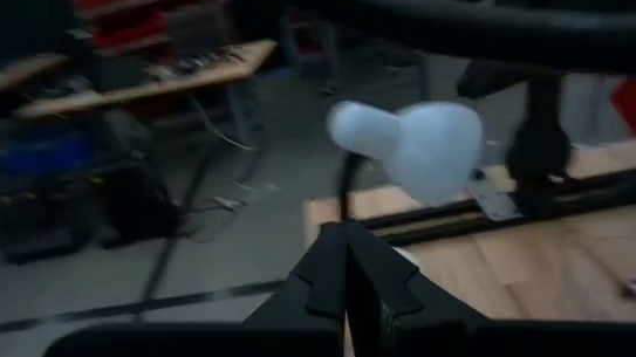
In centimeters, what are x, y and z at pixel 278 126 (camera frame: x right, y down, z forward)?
(-36.7, -47.0, 345.0)

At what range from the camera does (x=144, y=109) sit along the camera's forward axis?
11.704 ft

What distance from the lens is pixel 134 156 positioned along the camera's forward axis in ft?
7.00

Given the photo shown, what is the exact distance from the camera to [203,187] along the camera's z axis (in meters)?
2.79

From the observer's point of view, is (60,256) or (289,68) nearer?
(60,256)

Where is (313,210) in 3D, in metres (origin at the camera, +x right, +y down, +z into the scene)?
(-0.011, 0.068, 0.823)

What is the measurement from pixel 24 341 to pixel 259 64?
1988mm

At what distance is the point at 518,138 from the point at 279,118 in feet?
10.20

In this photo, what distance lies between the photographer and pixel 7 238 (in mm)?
2362

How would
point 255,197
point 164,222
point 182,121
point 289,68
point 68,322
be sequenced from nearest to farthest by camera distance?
point 68,322, point 164,222, point 255,197, point 182,121, point 289,68

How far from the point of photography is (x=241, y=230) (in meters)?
2.26

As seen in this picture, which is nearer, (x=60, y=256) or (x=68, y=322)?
(x=68, y=322)

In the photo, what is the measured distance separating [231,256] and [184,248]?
13.35 inches

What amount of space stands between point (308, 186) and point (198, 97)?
1287mm

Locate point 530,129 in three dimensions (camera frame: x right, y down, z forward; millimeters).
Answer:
(329, -77, 601)

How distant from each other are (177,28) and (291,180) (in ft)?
5.34

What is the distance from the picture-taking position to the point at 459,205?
0.71m

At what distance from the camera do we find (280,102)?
397.8 centimetres

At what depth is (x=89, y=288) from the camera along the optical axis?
208.3cm

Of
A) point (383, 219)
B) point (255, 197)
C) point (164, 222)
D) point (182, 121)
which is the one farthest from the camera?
point (182, 121)

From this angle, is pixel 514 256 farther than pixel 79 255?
No

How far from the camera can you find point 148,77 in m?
2.47

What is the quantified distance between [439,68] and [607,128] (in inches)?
72.62
